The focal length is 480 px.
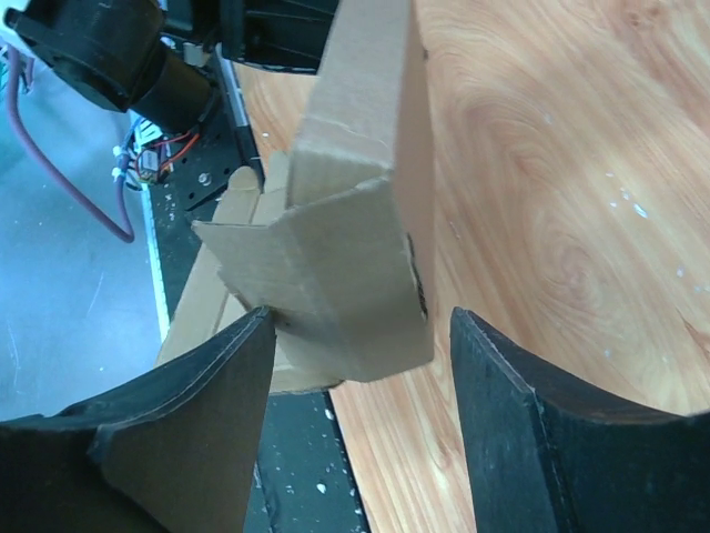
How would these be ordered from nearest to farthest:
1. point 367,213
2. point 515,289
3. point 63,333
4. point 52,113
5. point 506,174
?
point 367,213, point 515,289, point 506,174, point 63,333, point 52,113

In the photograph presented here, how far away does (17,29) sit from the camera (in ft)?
1.01

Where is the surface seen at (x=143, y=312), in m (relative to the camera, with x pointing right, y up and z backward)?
(-0.181, -0.039, -0.409)

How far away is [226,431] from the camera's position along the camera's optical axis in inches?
3.98

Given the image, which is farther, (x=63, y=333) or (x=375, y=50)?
(x=63, y=333)

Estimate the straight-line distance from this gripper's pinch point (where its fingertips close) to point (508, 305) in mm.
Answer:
154

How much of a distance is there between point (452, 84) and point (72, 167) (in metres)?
0.43

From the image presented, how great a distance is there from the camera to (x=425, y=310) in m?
0.15

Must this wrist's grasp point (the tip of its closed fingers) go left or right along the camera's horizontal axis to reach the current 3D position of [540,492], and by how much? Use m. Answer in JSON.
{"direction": "right", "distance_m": 0.032}

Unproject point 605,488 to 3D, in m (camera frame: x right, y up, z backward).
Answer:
(0.029, -0.026, -0.055)

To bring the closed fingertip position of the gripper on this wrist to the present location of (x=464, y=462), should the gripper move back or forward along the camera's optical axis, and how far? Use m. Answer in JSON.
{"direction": "forward", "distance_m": 0.112}

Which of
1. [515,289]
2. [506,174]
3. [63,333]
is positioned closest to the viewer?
[515,289]

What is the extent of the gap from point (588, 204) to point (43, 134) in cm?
61.2

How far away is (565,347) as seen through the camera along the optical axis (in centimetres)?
25.3

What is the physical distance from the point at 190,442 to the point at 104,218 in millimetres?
382

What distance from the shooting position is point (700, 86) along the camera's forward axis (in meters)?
0.25

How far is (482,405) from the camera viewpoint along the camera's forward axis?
0.349ft

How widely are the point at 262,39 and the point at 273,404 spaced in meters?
0.23

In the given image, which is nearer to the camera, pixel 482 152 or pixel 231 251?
pixel 231 251

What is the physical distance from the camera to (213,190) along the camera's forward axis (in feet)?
1.32

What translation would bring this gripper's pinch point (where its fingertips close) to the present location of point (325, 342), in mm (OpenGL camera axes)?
(-5, -7, -3)

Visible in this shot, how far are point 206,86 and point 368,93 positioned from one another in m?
0.34

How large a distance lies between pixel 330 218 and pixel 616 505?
80mm

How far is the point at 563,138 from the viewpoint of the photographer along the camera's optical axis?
0.28 metres

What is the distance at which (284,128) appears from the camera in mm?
395

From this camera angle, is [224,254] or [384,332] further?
[384,332]

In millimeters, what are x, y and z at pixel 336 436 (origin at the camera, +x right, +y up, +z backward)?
(-11, -107, -299)
